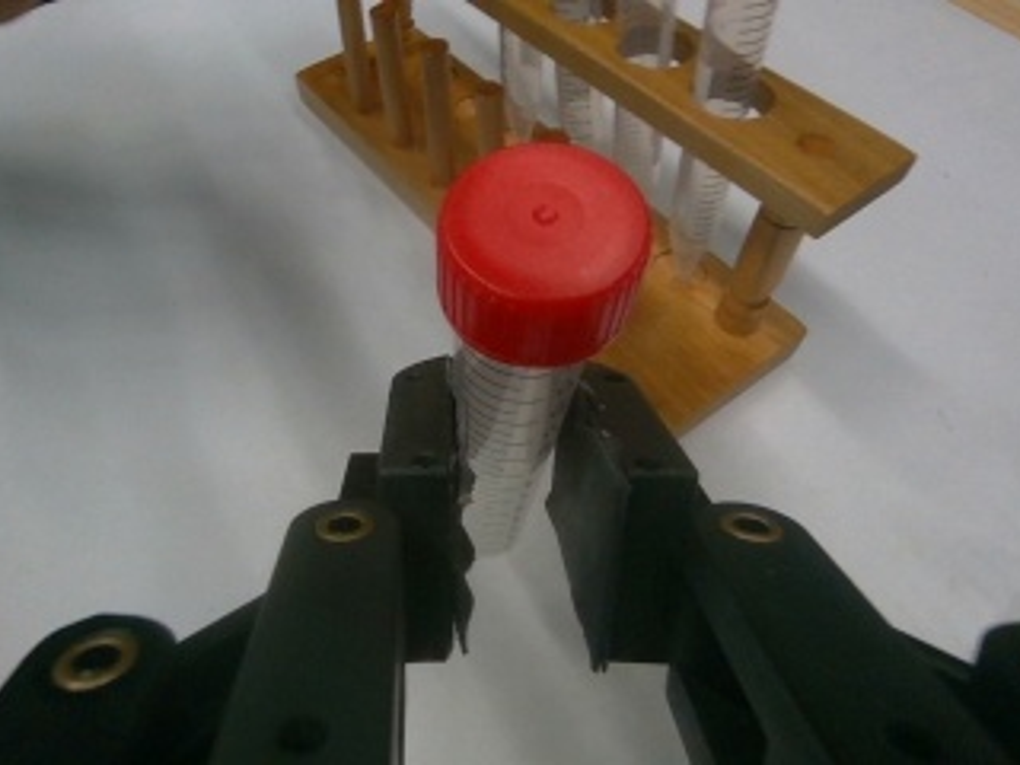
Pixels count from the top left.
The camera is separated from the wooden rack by 27 centimeters.
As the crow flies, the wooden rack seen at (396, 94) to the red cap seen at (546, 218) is 24 centimeters.
